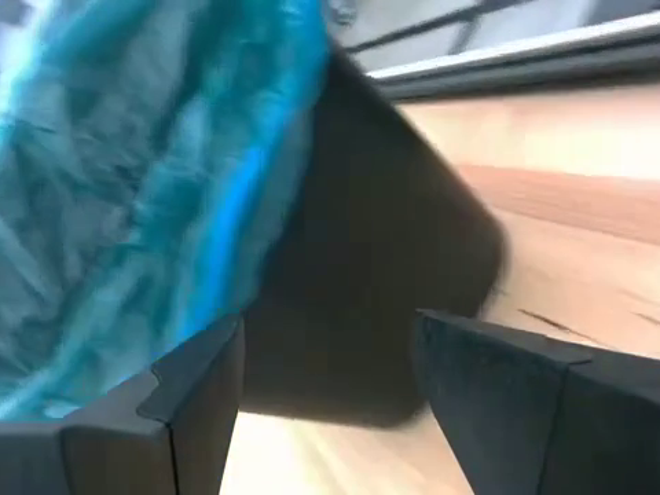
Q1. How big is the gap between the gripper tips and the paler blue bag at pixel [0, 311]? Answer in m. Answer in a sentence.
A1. The paler blue bag is 0.11 m away.

